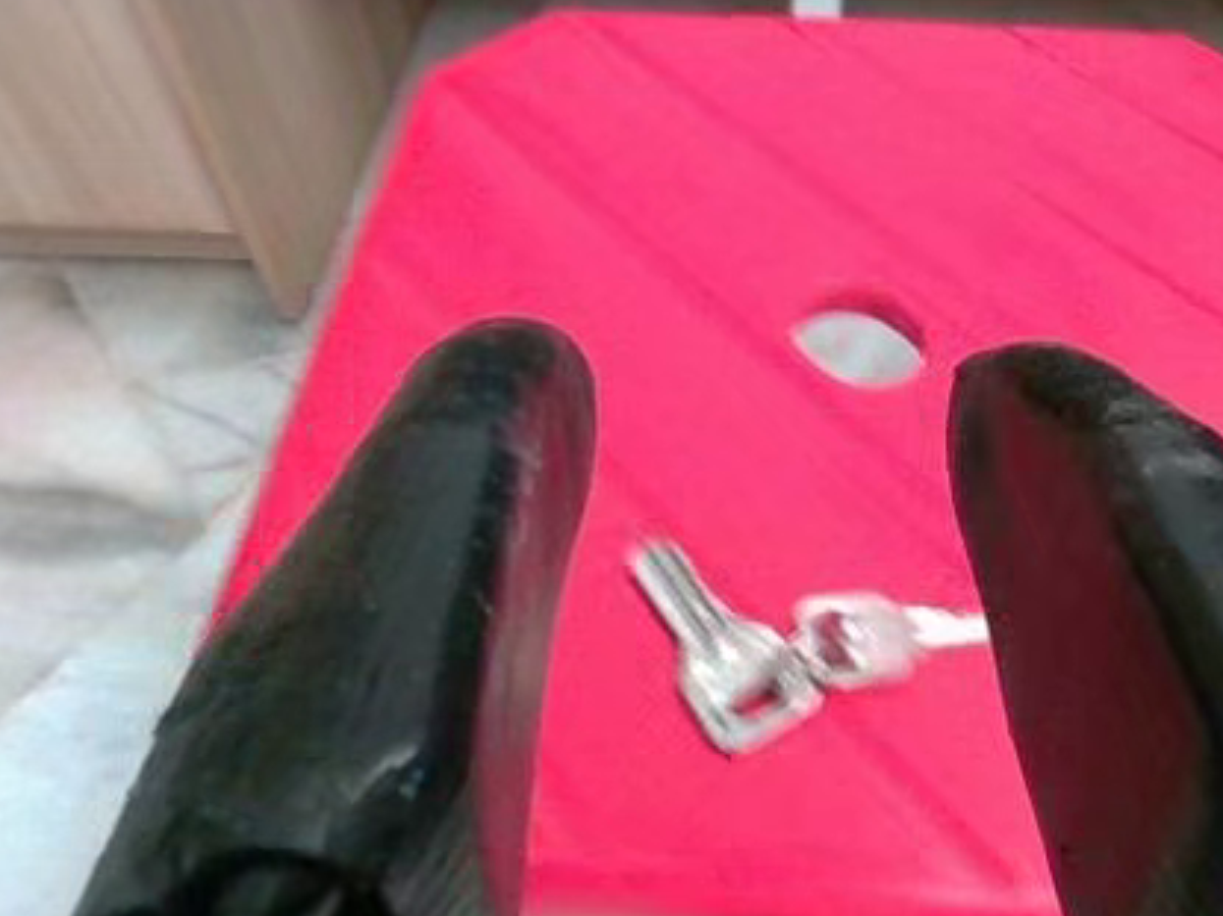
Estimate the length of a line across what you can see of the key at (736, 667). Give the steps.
Physical span: about 4.5 cm
Endpoints: (665, 543), (775, 735)
Span in the image = sqrt((775 - 665)^2 + (735 - 543)^2) = 221 px
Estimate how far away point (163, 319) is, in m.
0.882
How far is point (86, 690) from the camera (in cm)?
70.3
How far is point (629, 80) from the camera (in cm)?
34.4
